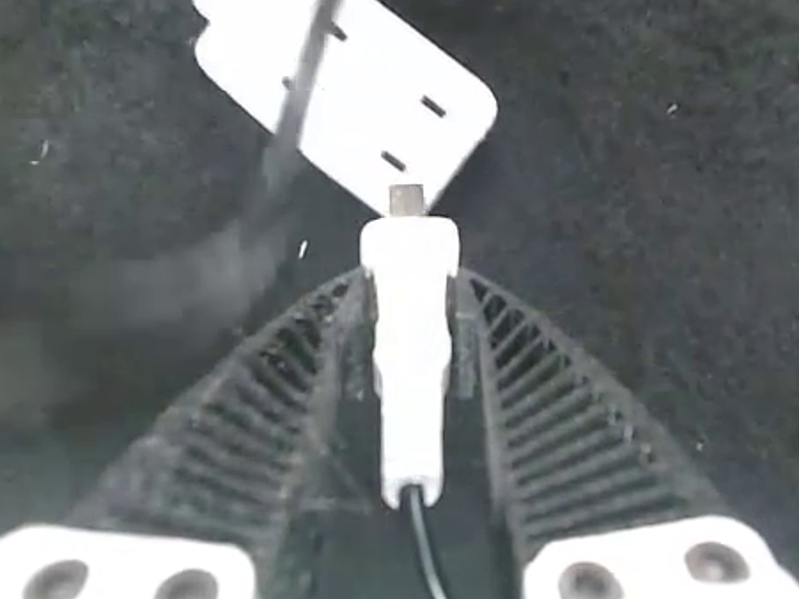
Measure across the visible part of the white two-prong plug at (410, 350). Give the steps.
Actual size ≈ 4.1 cm
Edges: (410, 217), (410, 484)
Size in the image = 484 - 217 = 267 px
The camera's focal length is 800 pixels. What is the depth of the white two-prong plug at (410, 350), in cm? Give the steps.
Depth = focal length * actual size / size in the image = 800 * 4.1 / 267 = 12.3 cm
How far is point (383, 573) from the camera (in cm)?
16.0
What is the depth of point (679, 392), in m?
0.16
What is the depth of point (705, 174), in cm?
15.8
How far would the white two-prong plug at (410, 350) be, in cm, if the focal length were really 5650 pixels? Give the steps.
Depth = focal length * actual size / size in the image = 5650 * 4.1 / 267 = 86.8 cm
